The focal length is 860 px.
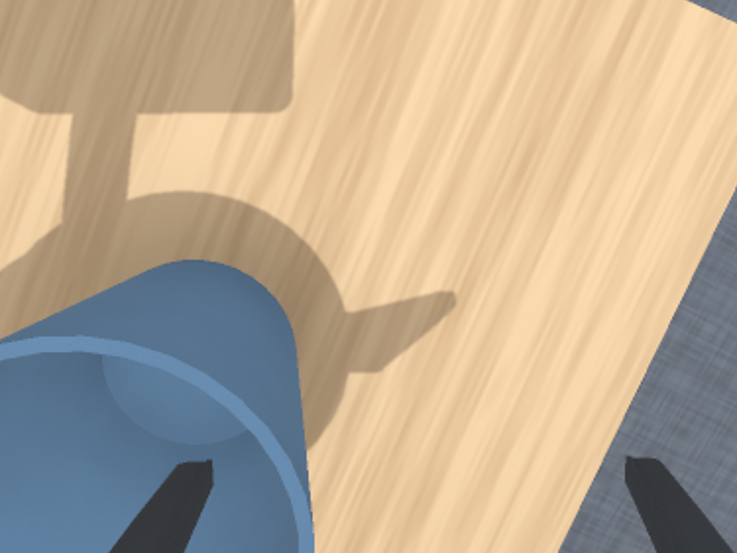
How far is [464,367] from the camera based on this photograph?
0.281 meters

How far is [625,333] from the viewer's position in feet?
0.910

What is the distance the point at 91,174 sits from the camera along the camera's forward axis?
265 millimetres

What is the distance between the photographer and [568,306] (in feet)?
0.902

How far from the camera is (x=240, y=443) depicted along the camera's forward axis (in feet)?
0.908

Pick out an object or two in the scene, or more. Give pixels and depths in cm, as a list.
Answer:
- cup (69, 471): 24.7 cm

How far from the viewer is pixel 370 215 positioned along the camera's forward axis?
0.268m

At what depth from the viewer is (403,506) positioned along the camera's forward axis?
0.294m
